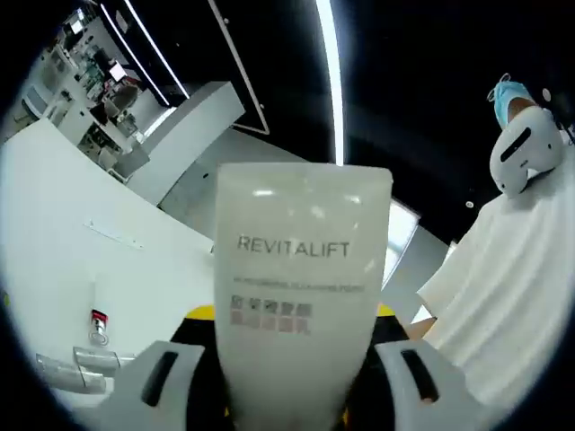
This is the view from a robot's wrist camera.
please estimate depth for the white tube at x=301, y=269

5.4 centimeters.

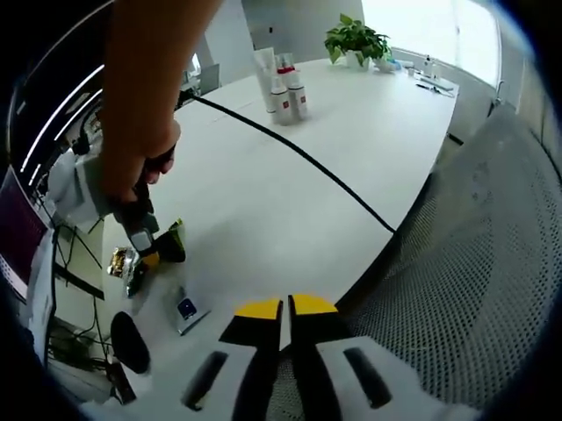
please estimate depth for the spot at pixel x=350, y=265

18.6 centimeters.

